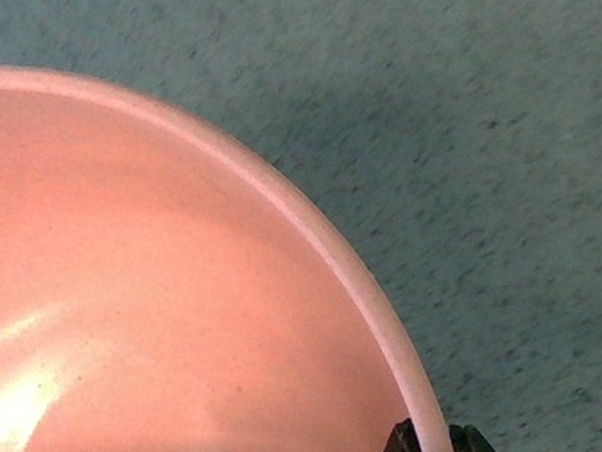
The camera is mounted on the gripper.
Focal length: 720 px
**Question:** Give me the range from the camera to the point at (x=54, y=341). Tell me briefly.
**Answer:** 15.0 centimetres, roughly.

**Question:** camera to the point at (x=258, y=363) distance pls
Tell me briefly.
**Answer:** It's 13.4 centimetres away.

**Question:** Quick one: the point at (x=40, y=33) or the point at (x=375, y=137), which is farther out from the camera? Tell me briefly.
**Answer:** That would be the point at (x=40, y=33).

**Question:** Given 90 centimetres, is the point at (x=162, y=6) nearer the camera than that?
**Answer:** yes

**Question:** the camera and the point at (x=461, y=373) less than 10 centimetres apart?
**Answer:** no

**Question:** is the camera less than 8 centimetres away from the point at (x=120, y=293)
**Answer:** no

